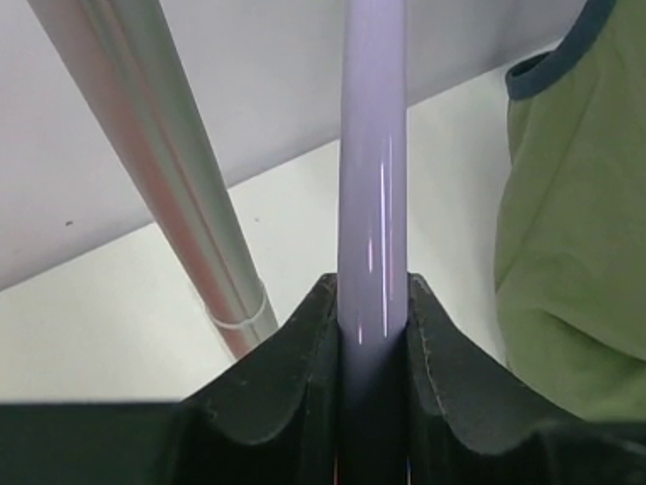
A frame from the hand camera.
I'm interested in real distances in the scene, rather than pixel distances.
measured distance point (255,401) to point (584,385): 454 millimetres
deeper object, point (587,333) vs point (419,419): Point (587,333)
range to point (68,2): 102 millimetres
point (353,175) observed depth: 118 millimetres
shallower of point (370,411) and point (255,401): Point (255,401)
